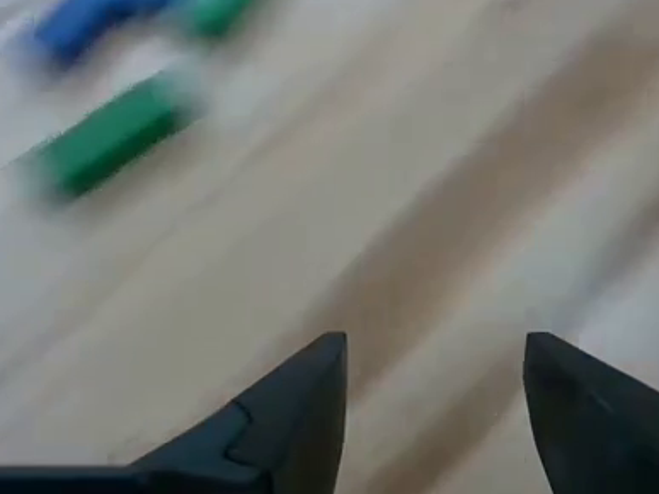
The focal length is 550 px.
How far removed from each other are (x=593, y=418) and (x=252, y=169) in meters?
0.21

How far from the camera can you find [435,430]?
0.689 feet

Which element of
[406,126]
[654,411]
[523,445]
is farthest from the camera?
[406,126]

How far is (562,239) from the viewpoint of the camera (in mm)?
227

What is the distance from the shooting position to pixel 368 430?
8.43 inches

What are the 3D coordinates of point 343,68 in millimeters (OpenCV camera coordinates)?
(7, -87, 273)

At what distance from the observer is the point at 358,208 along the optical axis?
24.7 centimetres

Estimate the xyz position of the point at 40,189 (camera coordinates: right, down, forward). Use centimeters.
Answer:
(-13.4, -2.6, 27.4)

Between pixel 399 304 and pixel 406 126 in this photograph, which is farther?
pixel 406 126

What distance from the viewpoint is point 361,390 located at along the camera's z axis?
220mm

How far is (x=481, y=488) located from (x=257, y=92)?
0.666ft

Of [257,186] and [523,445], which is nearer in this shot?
[523,445]

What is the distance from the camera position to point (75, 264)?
25.8 centimetres

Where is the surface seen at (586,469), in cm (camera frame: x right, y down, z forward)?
(3.8, 3.3, 7.6)

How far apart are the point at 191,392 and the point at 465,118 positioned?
170mm

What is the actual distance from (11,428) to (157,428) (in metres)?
0.06

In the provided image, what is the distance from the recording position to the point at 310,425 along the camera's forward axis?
0.241ft

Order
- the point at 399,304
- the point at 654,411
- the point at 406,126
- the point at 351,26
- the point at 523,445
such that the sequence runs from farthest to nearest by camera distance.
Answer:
the point at 351,26, the point at 406,126, the point at 399,304, the point at 523,445, the point at 654,411

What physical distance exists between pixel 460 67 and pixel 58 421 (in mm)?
236

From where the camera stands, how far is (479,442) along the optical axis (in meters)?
0.21

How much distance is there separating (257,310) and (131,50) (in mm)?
155

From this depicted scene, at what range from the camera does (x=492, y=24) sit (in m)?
0.27

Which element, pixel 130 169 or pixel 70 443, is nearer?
pixel 70 443
